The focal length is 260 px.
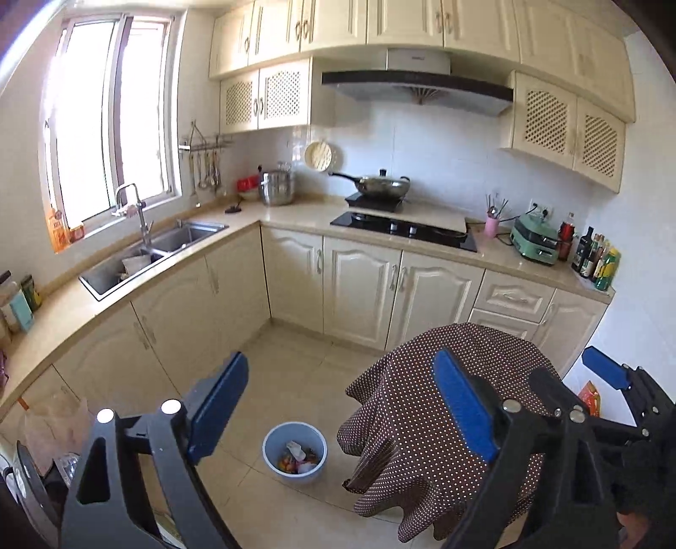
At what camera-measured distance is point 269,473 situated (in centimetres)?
88.3

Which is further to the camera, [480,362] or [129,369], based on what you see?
[129,369]

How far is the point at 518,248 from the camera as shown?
1.10 meters

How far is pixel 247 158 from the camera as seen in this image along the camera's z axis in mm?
1811

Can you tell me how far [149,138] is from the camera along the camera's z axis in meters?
1.10

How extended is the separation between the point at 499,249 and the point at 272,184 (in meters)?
1.39

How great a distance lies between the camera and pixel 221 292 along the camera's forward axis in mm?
1219

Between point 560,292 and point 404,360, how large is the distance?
0.92 meters

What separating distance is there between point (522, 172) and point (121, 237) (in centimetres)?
232.3

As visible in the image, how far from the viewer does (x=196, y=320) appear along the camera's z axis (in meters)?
1.08

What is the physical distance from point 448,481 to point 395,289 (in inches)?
38.59

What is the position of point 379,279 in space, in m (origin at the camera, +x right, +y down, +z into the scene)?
(0.196, -0.006, 1.280)

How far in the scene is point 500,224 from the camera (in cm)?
135.9

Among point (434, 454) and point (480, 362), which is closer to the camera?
point (434, 454)

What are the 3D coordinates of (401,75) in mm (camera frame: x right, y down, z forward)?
(265, -878, 830)

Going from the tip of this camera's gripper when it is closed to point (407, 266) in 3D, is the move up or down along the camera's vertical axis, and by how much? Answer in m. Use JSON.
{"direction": "up", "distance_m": 0.104}

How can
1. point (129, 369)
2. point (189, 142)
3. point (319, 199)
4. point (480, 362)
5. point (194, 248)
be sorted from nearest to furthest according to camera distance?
point (480, 362)
point (129, 369)
point (194, 248)
point (189, 142)
point (319, 199)

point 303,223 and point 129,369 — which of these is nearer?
point 129,369

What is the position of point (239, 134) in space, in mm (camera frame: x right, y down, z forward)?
(-762, -1121, 1646)

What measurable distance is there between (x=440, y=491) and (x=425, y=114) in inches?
66.61

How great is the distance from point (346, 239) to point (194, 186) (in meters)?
1.11

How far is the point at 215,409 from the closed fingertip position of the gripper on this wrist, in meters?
0.07

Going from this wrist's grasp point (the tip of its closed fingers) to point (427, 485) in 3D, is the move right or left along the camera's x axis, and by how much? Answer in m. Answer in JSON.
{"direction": "right", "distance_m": 0.174}

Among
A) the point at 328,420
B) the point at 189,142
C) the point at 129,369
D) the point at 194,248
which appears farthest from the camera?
the point at 189,142

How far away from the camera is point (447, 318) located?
1.23 m

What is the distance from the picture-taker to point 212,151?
148.2 cm

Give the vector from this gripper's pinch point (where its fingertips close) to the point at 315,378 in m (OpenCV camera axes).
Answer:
(-0.138, 0.519, 1.274)
